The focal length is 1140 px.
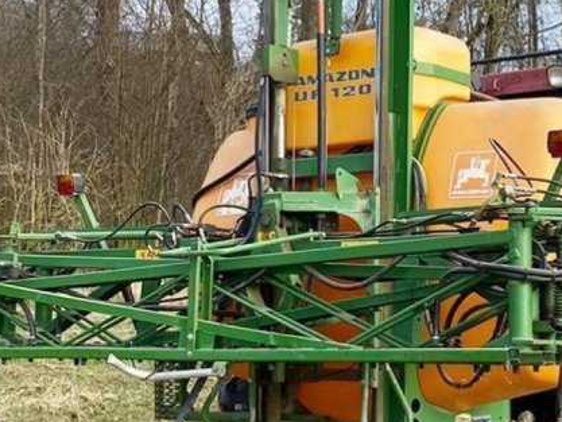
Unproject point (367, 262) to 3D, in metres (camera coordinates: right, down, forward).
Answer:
(0.26, 0.16, 3.47)

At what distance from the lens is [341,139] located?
3.89 metres

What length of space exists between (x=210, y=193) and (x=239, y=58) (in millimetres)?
14311

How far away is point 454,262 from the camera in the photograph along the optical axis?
3.05 m

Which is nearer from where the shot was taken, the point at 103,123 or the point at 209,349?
the point at 209,349

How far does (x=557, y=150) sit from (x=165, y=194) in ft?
42.8

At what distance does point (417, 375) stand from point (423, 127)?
0.83 meters

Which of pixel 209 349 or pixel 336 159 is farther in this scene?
pixel 336 159

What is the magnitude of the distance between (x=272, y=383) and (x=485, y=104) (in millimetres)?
1168

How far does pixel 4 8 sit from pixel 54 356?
13.2m

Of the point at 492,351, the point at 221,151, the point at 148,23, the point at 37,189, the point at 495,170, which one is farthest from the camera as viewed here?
the point at 148,23

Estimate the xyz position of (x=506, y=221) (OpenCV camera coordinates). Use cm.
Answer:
(67, 3, 340)

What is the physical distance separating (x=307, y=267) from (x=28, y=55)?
1325cm

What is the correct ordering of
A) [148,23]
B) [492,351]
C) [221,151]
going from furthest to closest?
1. [148,23]
2. [221,151]
3. [492,351]

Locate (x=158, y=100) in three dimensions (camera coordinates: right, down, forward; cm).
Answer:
(-172, -155, 1616)

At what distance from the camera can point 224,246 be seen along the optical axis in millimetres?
3510

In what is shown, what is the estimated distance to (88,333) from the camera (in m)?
3.71

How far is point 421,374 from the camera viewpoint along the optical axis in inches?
138

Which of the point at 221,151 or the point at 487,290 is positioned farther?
the point at 221,151

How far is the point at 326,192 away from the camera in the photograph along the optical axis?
3.72 meters

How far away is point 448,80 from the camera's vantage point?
152 inches

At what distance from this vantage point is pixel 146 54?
54.0 feet

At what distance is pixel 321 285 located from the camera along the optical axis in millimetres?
3686
